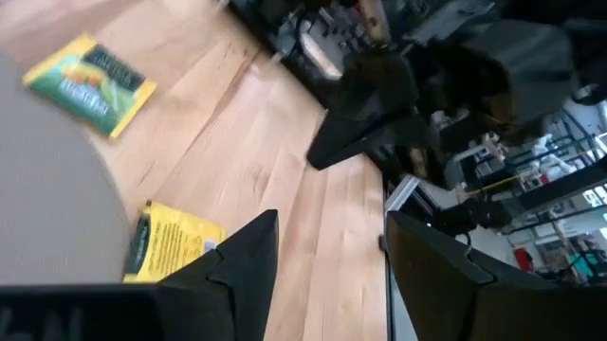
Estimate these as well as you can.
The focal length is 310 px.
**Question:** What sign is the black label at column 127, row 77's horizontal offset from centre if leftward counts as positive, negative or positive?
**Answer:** positive

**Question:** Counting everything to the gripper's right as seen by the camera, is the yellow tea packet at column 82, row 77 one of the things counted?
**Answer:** no

